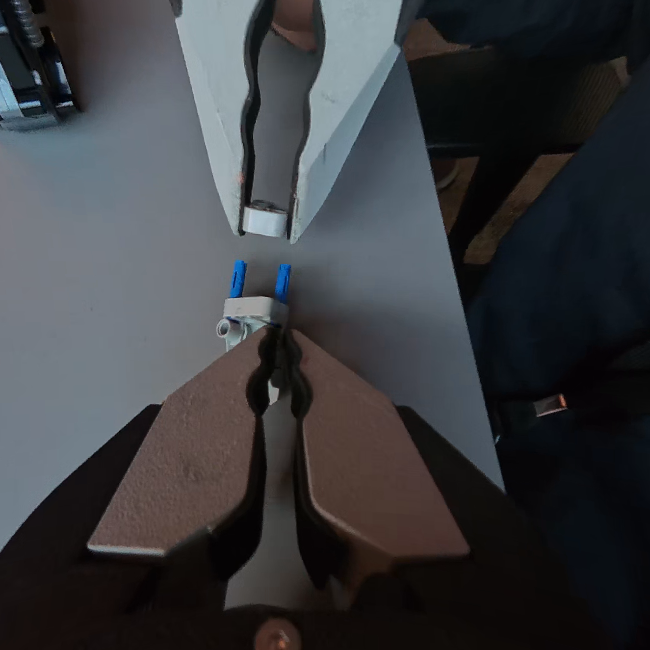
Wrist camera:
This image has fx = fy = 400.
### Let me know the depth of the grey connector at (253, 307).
Approximately 5.6 inches

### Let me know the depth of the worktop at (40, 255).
Approximately 6.1 inches

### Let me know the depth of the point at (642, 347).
Approximately 6.8 inches

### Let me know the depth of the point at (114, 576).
Approximately 2.1 inches

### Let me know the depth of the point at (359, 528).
Approximately 2.6 inches

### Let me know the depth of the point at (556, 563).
Approximately 2.5 inches

